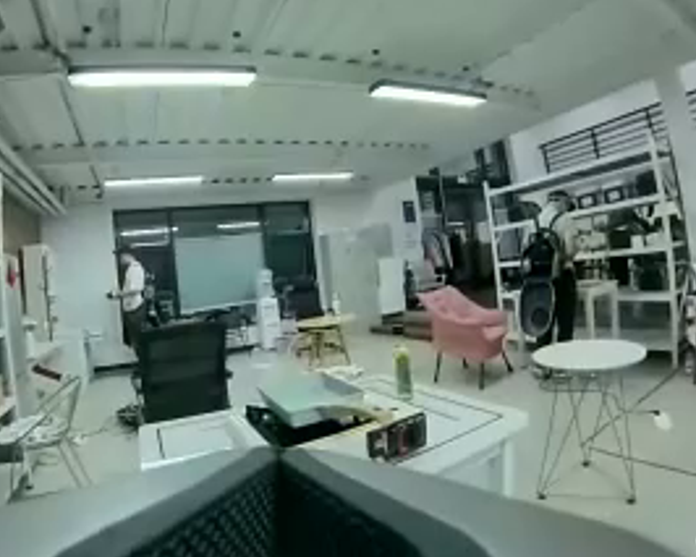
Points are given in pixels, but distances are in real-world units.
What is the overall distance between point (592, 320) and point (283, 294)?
144.85 inches

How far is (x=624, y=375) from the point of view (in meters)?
3.040

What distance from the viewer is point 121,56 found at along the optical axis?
87.33 inches

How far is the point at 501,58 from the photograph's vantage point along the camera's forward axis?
9.813ft

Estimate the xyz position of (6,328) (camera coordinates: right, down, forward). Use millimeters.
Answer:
(-2037, 330, 1851)

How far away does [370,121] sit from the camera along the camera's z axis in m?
4.438

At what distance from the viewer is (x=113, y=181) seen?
4.162 meters

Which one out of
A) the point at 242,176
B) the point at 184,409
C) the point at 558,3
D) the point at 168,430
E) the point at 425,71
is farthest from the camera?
the point at 242,176

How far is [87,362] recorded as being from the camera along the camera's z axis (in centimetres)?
450.5

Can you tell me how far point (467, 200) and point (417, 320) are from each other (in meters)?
1.827

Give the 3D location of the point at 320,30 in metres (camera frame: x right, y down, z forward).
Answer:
(-0.149, -1.770, 2.532)

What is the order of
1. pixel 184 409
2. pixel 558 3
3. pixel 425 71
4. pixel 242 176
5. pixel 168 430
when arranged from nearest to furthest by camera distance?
1. pixel 168 430
2. pixel 184 409
3. pixel 558 3
4. pixel 425 71
5. pixel 242 176

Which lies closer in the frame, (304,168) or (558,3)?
(558,3)

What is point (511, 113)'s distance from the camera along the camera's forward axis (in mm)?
4363

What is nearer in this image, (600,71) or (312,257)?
(600,71)

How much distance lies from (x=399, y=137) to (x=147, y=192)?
3366mm

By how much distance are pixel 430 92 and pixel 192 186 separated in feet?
10.586

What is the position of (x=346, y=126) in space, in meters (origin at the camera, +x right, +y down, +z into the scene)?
(0.016, -1.794, 4.520)

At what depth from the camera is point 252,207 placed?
16.557 ft

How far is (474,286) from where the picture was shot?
540.1 centimetres

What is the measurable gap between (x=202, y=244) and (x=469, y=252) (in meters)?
3.563

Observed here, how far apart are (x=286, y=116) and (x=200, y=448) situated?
3.798 meters

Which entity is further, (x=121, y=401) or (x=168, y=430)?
(x=121, y=401)
